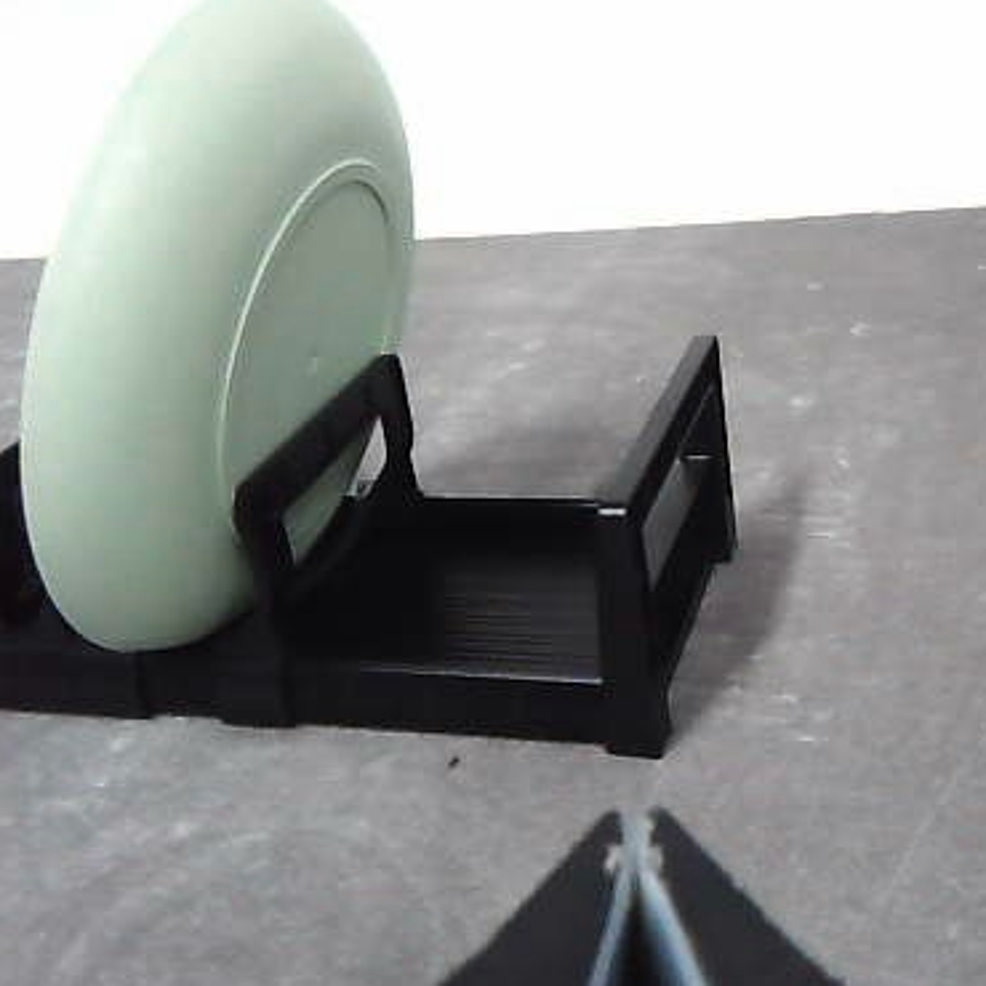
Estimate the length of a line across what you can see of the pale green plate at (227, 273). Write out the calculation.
Physical size ≈ 17.6 cm
Opposite edges: (71, 622), (348, 25)
Size in the image = √((348 - 71)² + (622 - 25)²) = 658 px
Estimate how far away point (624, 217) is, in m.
0.786
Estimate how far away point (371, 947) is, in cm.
28.7
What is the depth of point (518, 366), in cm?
60.0
